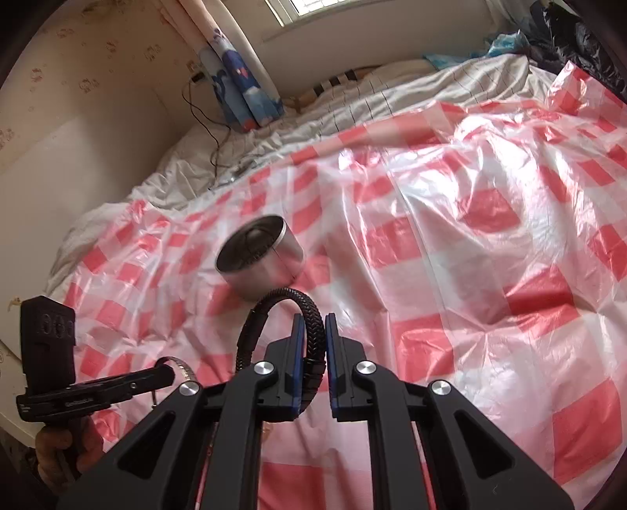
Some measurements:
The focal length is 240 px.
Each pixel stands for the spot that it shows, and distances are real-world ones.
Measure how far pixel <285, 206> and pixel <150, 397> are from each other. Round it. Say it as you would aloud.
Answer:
thirty-five centimetres
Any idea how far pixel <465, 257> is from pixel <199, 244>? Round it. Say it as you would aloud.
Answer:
forty-two centimetres
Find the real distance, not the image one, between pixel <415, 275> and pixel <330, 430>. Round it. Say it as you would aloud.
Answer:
fourteen centimetres
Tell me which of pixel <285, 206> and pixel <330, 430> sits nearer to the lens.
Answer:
pixel <330, 430>
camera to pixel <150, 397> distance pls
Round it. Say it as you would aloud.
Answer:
twenty centimetres
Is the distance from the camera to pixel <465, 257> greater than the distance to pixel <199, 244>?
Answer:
no
